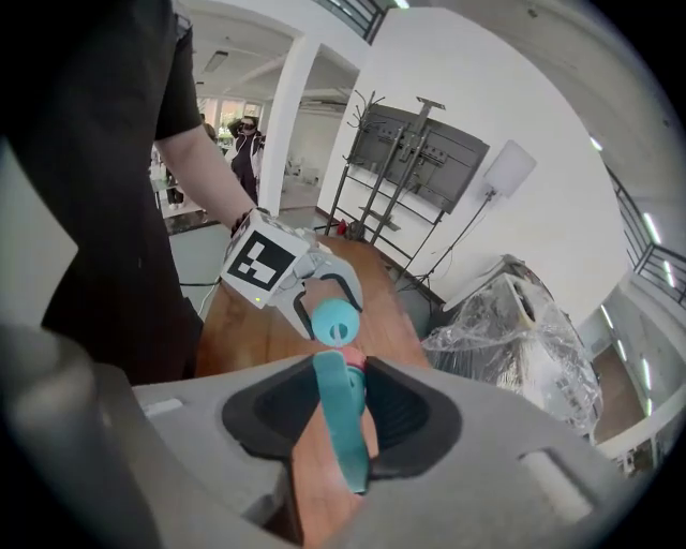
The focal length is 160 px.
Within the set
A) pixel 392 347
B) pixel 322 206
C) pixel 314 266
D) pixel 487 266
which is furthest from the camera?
pixel 322 206

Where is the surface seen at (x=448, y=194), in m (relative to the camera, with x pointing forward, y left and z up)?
(1.140, -0.869, 0.679)

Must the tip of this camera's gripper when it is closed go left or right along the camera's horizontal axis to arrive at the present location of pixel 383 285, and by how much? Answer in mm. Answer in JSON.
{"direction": "right", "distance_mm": 153}

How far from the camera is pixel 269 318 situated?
1.219ft

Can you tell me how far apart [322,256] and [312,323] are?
102 millimetres

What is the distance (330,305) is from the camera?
23.4 cm

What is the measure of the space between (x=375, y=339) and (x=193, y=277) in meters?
1.589

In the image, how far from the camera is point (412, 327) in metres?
0.496

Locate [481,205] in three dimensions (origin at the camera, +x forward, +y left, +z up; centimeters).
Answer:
(106.5, -115.7, 59.5)

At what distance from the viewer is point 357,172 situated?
5.388ft

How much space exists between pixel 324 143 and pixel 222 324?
3899 millimetres

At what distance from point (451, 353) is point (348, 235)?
1706 millimetres

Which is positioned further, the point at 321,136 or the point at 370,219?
the point at 321,136

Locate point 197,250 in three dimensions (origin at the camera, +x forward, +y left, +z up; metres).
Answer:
(1.333, 1.519, 0.263)

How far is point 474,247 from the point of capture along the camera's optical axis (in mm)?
1243

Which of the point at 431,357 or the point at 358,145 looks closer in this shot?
the point at 431,357

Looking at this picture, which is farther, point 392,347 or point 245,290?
point 392,347

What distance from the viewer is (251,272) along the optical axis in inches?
5.68

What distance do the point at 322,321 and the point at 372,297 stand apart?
340mm

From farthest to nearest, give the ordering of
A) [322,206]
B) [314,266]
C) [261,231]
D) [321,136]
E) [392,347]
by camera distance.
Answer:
[321,136] > [322,206] > [392,347] > [314,266] > [261,231]

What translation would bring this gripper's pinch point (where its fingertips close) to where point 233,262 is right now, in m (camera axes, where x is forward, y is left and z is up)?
(0.024, 0.094, 0.065)

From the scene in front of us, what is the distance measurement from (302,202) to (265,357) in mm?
2923

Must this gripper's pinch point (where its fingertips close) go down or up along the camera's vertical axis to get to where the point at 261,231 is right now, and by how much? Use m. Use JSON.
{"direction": "up", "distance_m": 0.092}

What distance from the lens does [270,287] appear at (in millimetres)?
162

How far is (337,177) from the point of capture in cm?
204.9

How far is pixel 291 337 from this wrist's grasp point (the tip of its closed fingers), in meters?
0.294

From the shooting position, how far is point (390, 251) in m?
1.817
